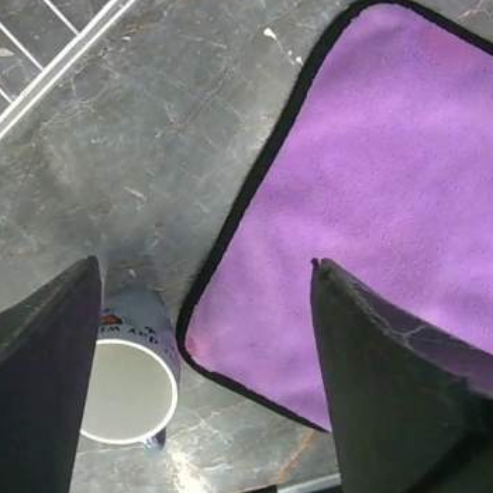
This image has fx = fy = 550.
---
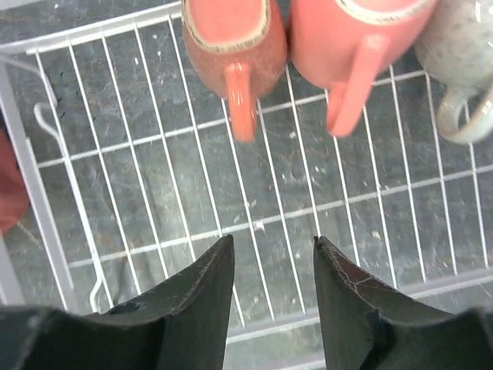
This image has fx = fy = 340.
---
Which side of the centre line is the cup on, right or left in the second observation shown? right
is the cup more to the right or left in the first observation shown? left
